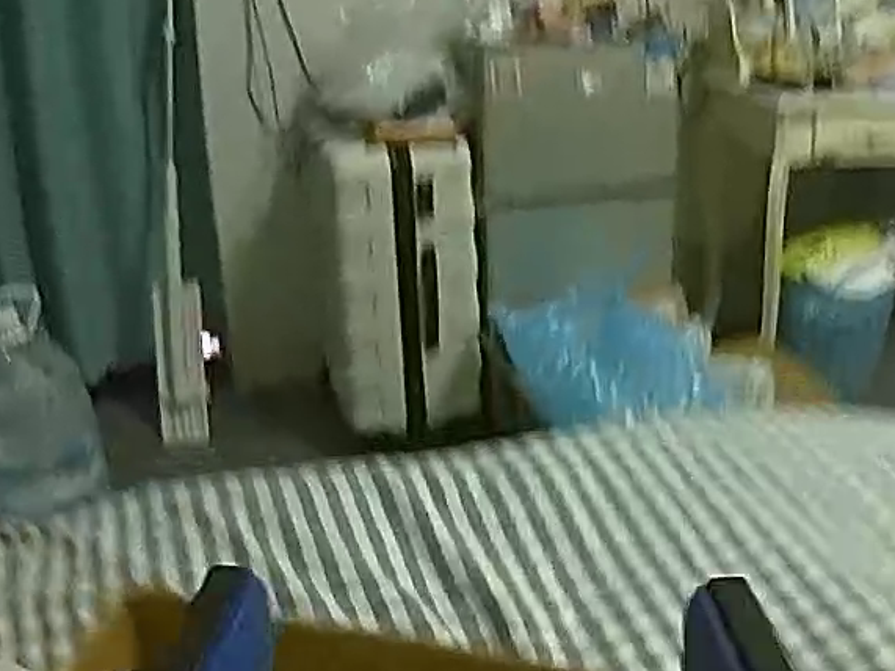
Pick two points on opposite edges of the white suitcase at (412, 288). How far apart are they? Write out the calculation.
Physical size ≈ 27.4 cm
Endpoints: (332, 291), (477, 286)
Apparent size = √((477 - 332)² + (291 - 286)²) = 145 px
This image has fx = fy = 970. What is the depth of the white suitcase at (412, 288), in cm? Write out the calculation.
Depth = focal length · physical size / apparent size = 970 · 27.4 / 145 = 183.3 cm
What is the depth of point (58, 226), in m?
1.997
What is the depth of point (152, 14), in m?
1.938
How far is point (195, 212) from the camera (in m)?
2.049
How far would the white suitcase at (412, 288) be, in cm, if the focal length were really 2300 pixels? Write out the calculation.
Depth = focal length · physical size / apparent size = 2300 · 27.4 / 145 = 434.6 cm
